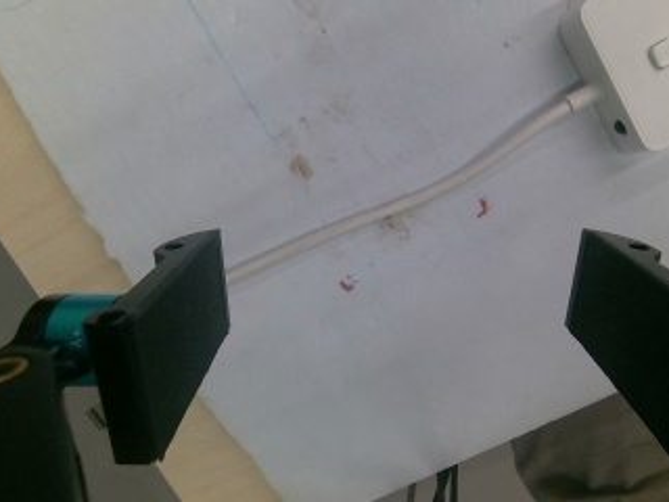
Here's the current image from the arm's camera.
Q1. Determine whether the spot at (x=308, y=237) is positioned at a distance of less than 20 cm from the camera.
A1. No

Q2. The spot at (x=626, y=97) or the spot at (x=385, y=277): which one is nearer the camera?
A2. The spot at (x=626, y=97), I think.

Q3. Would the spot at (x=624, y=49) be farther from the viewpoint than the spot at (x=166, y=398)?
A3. Yes

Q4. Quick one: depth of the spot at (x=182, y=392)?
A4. Depth: 8.5 cm.

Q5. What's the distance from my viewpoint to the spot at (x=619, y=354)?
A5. Maybe 8.7 cm.

